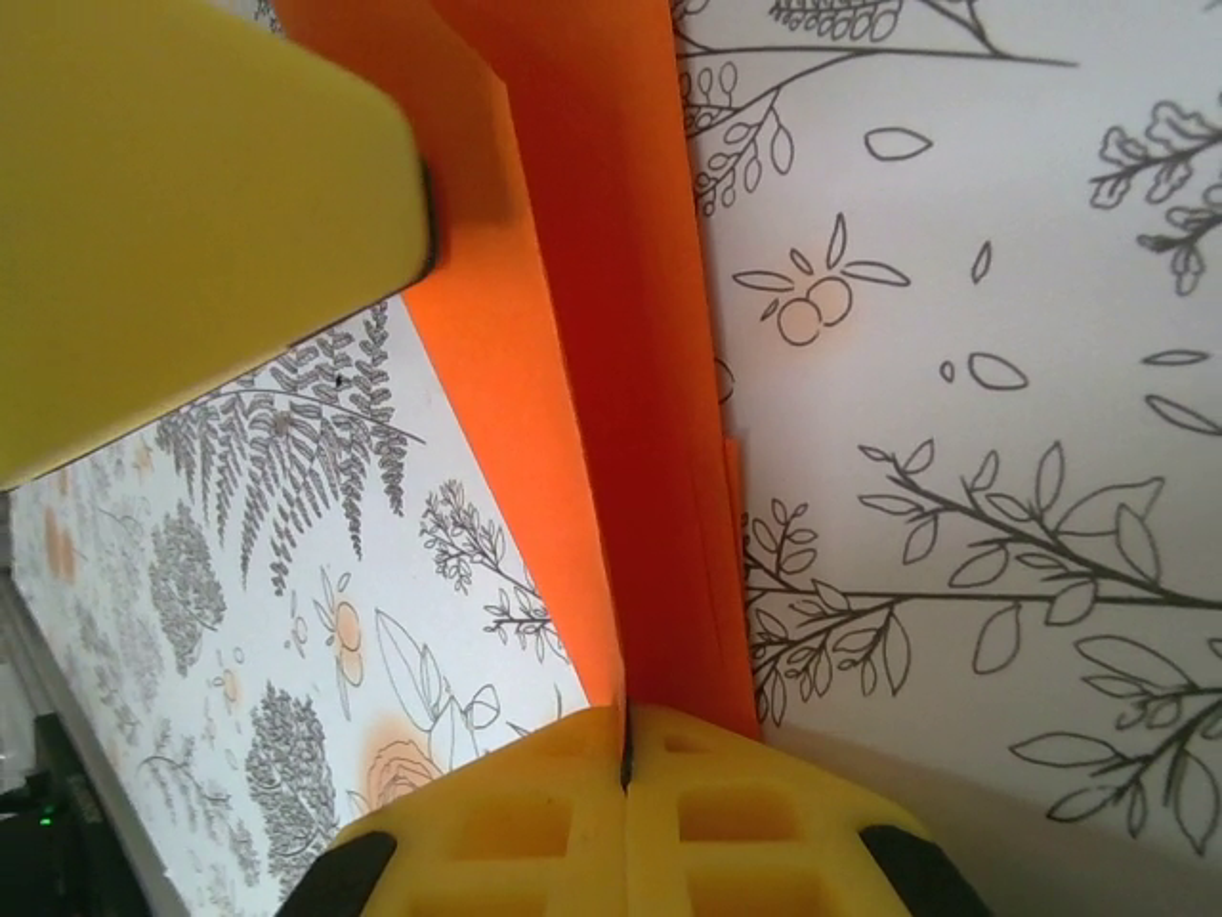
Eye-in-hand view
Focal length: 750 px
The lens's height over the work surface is 70 millimeters.
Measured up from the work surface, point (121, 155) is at 58 millimeters.
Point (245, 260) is 50 millimeters above the work surface.
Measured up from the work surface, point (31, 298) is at 63 millimeters.
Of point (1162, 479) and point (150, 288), point (1162, 479) is lower.
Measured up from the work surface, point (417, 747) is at 0 millimeters.
